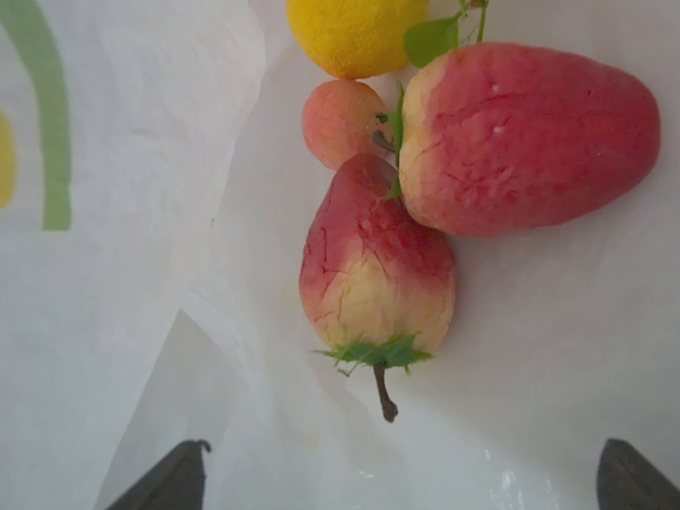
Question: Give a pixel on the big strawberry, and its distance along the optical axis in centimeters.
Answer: <524, 138>, 11.0 centimetres

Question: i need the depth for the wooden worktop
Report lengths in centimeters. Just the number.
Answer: Not visible

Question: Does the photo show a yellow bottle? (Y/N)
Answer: N

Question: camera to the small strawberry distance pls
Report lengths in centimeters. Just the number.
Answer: 13.5

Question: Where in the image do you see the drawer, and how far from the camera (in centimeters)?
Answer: Not found

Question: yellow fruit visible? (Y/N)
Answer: Y

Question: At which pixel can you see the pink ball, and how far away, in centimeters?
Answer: <342, 122>, 18.1 centimetres

